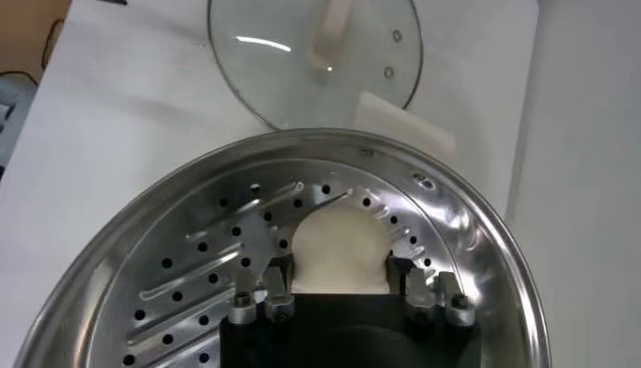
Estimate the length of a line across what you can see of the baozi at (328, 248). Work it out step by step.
Actual size: about 6.5 cm
Endpoints: (291, 248), (389, 248)
Size in pixels = 389 - 291 = 98 px
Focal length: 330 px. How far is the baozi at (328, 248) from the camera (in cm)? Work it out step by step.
Distance from the camera = focal length * actual size / size in pixels = 330 * 6.5 / 98 = 21.9 cm
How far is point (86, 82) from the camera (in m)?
0.34
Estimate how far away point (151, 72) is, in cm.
36.2
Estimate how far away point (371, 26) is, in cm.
43.9
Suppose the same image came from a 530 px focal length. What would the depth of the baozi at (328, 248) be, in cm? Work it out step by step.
Distance from the camera = focal length * actual size / size in pixels = 530 * 6.5 / 98 = 35.2 cm
